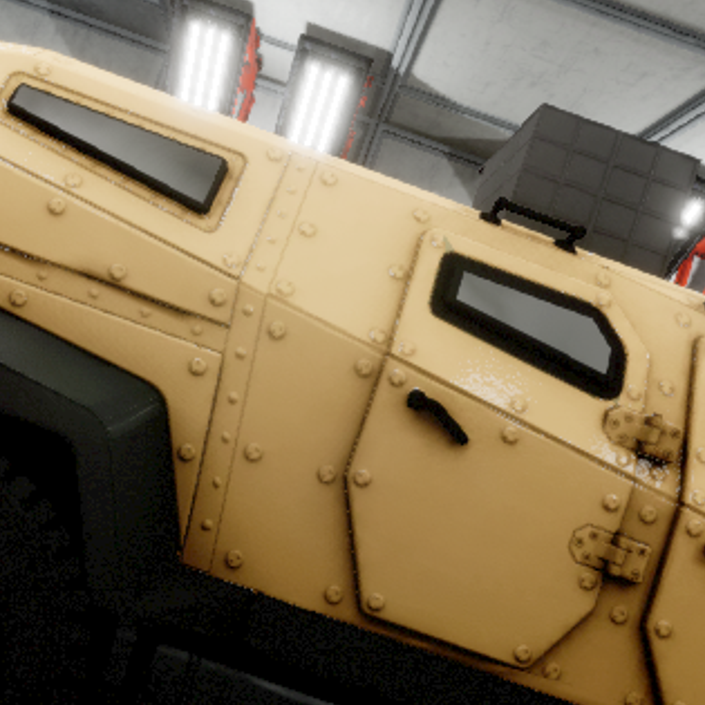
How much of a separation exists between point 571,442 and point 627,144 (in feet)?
4.27

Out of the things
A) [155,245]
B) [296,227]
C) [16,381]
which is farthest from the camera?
[296,227]

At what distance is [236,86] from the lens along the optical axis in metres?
5.80

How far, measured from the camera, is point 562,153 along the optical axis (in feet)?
8.85

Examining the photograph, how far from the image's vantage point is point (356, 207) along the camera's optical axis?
215 centimetres

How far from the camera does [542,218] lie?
7.29 feet

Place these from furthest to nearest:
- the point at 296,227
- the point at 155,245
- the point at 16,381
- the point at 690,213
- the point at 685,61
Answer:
1. the point at 690,213
2. the point at 685,61
3. the point at 296,227
4. the point at 155,245
5. the point at 16,381

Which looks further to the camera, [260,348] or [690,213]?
[690,213]

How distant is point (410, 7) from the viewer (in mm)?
4860

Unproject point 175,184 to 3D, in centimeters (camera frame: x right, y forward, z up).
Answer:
(-50, 197, 47)

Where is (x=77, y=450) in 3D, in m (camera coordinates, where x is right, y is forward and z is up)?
(-0.63, 1.59, -0.22)

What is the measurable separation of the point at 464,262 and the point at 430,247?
11 centimetres

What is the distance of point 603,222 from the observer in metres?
2.70

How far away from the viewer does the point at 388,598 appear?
1.95 m

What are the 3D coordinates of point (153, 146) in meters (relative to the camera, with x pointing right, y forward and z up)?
(-0.58, 2.00, 0.59)

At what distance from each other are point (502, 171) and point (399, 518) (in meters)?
1.65

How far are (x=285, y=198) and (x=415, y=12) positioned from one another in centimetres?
332

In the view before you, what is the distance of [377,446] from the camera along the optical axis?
1.96 m

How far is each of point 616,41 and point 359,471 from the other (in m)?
3.80

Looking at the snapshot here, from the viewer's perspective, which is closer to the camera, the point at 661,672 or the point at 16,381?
the point at 16,381

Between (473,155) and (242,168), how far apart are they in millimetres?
5147

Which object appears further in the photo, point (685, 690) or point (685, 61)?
point (685, 61)

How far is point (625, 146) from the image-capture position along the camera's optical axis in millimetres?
2725
